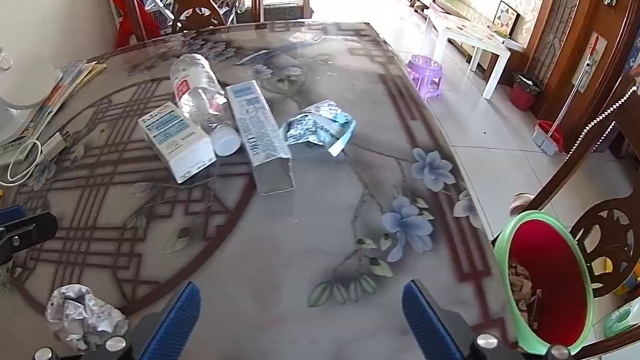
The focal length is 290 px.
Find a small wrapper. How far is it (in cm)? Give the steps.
Location: (323, 124)
Opposite edges: (314, 143), (326, 100)
Size in the image = √((326 - 314)² + (143 - 100)²) = 45 px
True size ≈ 5.0 cm
Distance = focal length · true size / size in the image = 290 · 5.0 / 45 = 32.2 cm
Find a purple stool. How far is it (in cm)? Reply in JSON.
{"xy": [424, 71], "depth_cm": 149.1}
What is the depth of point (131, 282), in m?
0.227
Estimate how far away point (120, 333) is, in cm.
19.2
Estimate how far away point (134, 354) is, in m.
0.066
